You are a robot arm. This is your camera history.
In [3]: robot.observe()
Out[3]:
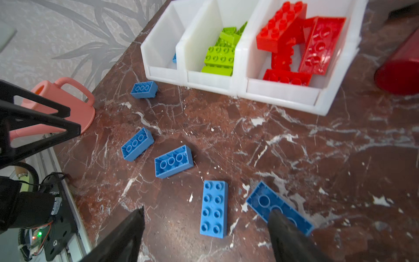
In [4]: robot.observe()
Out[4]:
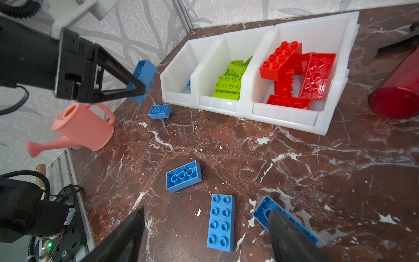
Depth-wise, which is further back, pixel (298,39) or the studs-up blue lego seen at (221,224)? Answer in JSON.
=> {"result": "pixel (298,39)"}
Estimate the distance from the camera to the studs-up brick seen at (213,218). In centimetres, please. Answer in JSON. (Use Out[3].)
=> {"result_cm": 19.3}
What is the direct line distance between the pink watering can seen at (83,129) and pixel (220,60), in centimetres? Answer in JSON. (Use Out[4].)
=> {"result_cm": 41.8}
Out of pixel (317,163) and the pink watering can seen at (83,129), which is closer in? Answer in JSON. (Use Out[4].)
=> {"result": "pixel (317,163)"}
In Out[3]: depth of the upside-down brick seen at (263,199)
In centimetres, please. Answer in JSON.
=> {"result_cm": 18.0}
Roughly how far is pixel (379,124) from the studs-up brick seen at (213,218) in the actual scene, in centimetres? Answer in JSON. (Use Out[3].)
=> {"result_cm": 23.3}
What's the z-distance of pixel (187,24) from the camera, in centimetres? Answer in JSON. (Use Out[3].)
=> {"result_cm": 38.6}
